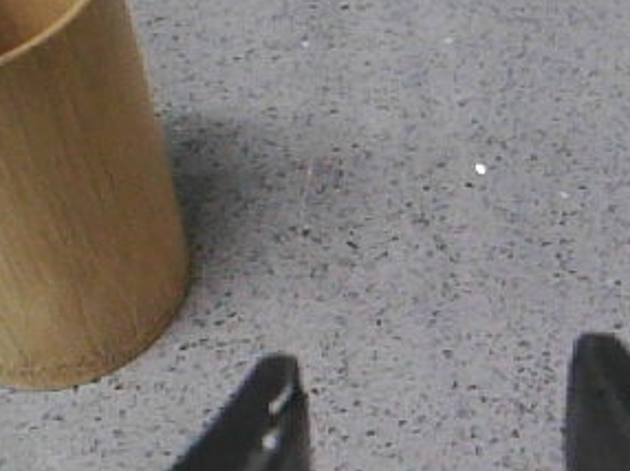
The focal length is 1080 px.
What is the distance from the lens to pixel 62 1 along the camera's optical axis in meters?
0.318

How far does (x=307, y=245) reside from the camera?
0.376 meters

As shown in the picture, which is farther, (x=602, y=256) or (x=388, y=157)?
(x=388, y=157)

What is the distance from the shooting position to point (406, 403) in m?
0.334

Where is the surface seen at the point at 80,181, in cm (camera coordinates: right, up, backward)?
(-6.0, 1.4, -28.7)

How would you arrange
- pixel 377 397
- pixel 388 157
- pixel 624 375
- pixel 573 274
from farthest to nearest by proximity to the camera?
pixel 388 157, pixel 573 274, pixel 377 397, pixel 624 375

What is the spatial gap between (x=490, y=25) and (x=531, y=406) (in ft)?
0.590

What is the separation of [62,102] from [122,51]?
0.085ft

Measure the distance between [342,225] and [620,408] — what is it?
0.287 m

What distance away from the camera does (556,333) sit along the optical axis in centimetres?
34.5

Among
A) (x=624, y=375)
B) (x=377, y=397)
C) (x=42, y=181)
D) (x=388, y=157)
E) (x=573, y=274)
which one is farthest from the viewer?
(x=388, y=157)

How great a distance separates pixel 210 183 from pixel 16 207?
0.121 meters

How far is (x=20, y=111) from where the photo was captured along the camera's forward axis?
0.857ft

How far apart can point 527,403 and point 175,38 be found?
21.6cm

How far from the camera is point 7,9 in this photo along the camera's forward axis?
0.326 metres

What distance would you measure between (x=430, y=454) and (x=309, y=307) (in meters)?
0.065

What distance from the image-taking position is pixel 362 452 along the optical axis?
1.067ft

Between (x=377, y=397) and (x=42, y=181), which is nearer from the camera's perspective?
(x=42, y=181)

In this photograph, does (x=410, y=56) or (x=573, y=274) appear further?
(x=410, y=56)

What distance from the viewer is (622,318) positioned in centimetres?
34.7

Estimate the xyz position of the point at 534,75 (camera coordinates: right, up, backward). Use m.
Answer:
(0.087, 0.063, -0.421)

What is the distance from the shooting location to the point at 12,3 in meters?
0.324

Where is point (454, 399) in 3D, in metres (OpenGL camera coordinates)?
(0.043, -0.050, -0.334)
